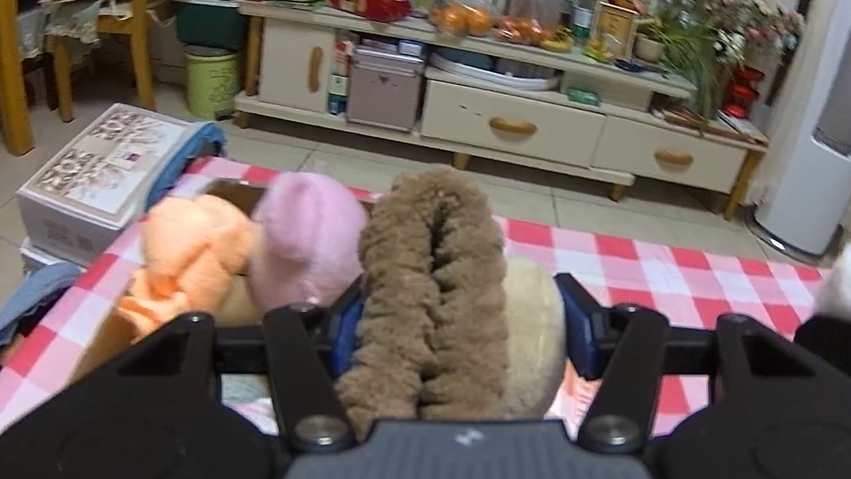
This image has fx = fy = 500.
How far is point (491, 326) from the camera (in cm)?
9.9
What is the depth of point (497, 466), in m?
0.054
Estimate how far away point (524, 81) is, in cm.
140.3
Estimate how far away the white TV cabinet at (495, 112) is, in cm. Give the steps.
Actual size ≈ 33.8 cm
Endpoints: (487, 156), (509, 43)
Apparent size = √((509 - 487)² + (156 - 43)²) = 115 px
Depth = focal length × actual size / apparent size = 500 × 33.8 / 115 = 147.0 cm
